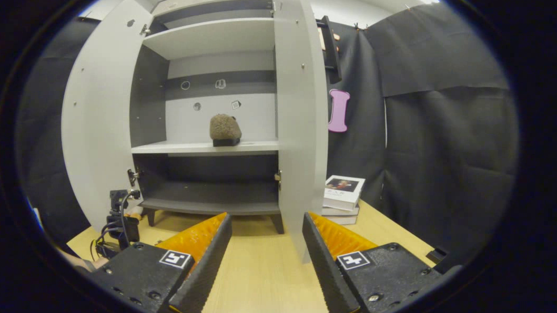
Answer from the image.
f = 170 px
Q: Looking at this photo, what's the depth of the dark bottom shelf @ column 203, row 204? Answer in a sentence.
A: Looking through the camera, the dark bottom shelf @ column 203, row 204 is about 439 millimetres away.
Q: Work out whether pixel column 386, row 208 or pixel column 259, row 130 is the more distant one. Answer in a sentence.
A: Of pixel column 386, row 208 and pixel column 259, row 130, the one farther from the camera is pixel column 386, row 208.
Q: Camera-wise, pixel column 287, row 174 or pixel column 274, row 234, which is closer? Answer in a sentence.
A: Out of pixel column 287, row 174 and pixel column 274, row 234, closest to the camera is pixel column 287, row 174.
Q: Can you tell how far pixel column 396, row 204 is from the camera? Answer in a sentence.
A: The camera depth at pixel column 396, row 204 is 931 millimetres.
Q: Work out how far pixel column 383, row 176 is from the camera's viewpoint. Answer in a sentence.
A: The camera sees pixel column 383, row 176 at a depth of 1044 millimetres.
